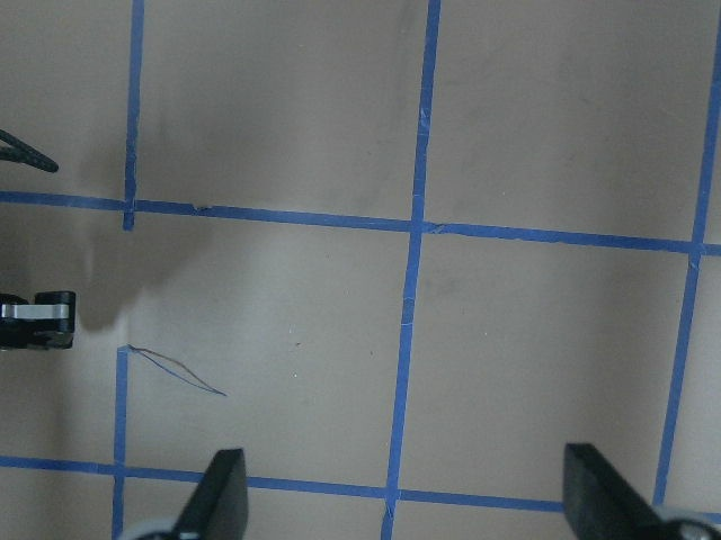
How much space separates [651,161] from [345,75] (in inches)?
10.40

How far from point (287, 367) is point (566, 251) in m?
0.259

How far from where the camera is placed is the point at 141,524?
47.7 cm

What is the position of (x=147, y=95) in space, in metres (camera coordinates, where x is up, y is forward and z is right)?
(0.146, 0.436, -0.180)

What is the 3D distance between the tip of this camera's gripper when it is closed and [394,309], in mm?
293

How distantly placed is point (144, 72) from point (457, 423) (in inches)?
15.79

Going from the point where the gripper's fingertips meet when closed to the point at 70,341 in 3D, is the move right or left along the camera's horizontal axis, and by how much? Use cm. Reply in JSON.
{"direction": "left", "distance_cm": 21.3}

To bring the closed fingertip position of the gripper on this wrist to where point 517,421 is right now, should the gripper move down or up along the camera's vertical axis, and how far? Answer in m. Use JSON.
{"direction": "down", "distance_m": 0.076}

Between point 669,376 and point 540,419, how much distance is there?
118 mm

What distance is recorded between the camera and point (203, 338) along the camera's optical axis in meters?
0.458

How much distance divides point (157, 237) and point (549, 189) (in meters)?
0.335

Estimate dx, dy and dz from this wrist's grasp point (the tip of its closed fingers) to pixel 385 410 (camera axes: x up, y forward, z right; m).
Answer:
(-0.066, 0.302, 0.008)

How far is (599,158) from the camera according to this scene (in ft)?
1.429

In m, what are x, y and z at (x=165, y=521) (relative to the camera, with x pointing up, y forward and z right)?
(-0.230, 0.477, -0.180)

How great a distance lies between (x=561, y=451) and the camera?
46.3 cm

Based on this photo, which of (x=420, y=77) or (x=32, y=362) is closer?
(x=420, y=77)

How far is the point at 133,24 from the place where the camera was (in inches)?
16.94

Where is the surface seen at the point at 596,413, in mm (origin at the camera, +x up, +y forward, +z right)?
(-126, 459, 205)

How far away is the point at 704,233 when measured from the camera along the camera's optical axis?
44.1 cm

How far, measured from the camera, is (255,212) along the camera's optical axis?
1.461ft

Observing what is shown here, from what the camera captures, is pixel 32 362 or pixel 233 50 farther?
pixel 32 362

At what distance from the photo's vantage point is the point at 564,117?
0.433m

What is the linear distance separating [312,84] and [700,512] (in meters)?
0.508

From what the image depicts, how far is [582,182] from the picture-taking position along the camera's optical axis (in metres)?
0.438
